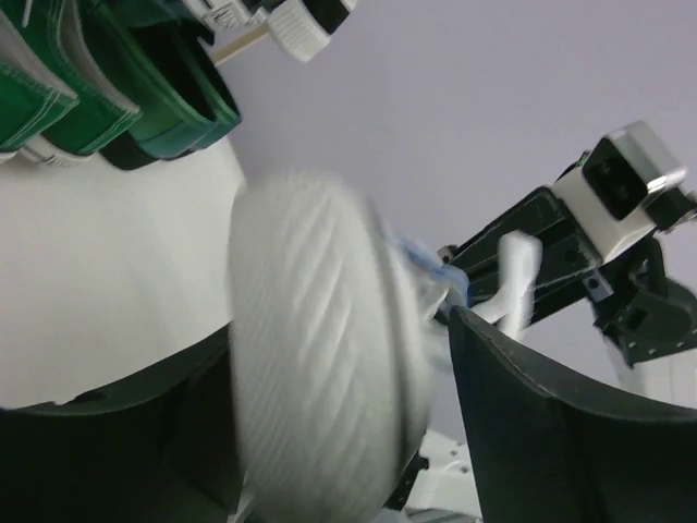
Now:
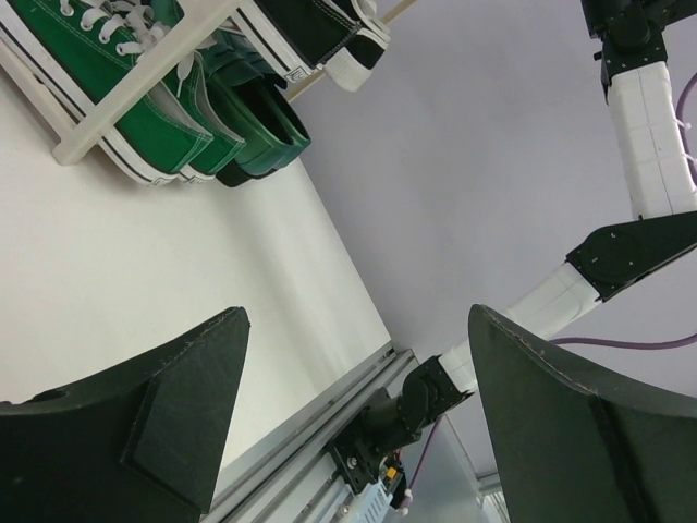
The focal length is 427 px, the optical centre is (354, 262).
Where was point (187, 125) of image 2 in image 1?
[32, 75]
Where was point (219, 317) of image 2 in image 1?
on the gripper
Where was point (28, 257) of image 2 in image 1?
out of view
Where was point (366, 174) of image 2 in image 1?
[306, 165]
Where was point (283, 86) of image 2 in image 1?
[210, 41]
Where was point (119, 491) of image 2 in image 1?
on the gripper
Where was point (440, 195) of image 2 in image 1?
[391, 199]
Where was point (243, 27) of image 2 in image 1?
out of view
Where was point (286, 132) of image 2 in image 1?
[209, 103]
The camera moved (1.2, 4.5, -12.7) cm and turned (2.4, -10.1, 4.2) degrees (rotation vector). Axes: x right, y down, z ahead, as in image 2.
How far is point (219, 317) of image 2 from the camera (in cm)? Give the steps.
Match in image 1: it moves with the camera, so can't triangulate
Estimated depth ~ 12.9 cm
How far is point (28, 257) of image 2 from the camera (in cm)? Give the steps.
Match in image 1: out of view, so can't triangulate
Estimated depth ~ 30.9 cm
